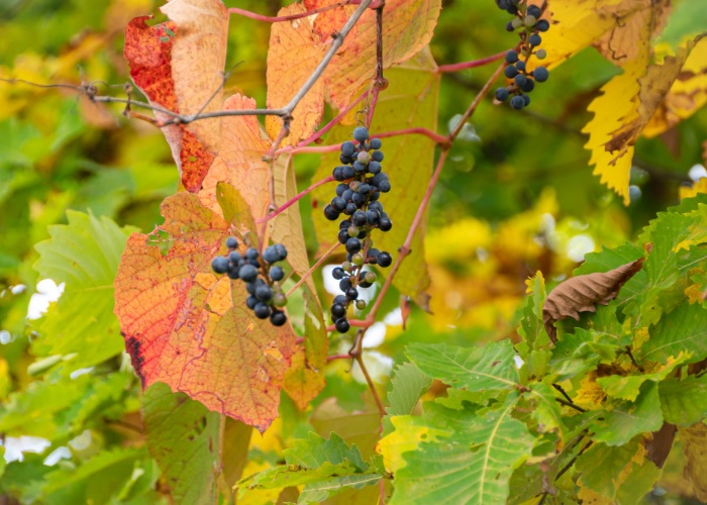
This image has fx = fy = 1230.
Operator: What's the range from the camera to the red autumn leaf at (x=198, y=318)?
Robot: 58 cm.
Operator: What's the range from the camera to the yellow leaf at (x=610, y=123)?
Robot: 68 cm.
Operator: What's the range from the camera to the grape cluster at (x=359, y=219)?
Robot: 56 cm.
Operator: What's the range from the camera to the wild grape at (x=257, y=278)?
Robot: 52 cm.
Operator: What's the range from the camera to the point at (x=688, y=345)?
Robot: 54 cm.
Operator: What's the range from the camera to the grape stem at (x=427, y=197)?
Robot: 71 cm.
